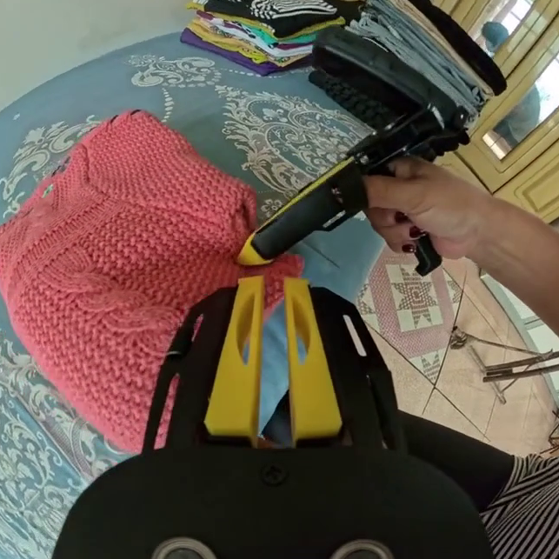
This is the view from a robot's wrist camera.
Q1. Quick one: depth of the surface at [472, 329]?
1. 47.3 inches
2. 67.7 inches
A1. 1

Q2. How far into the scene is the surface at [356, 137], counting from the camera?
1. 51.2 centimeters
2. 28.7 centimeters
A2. 1

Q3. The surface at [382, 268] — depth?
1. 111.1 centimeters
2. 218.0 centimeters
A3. 1

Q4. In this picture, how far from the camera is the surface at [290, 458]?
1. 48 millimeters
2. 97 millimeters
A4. 1

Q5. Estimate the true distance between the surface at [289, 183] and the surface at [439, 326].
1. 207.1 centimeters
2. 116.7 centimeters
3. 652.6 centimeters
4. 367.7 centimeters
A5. 2

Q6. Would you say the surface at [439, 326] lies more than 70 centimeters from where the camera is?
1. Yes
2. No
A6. 1

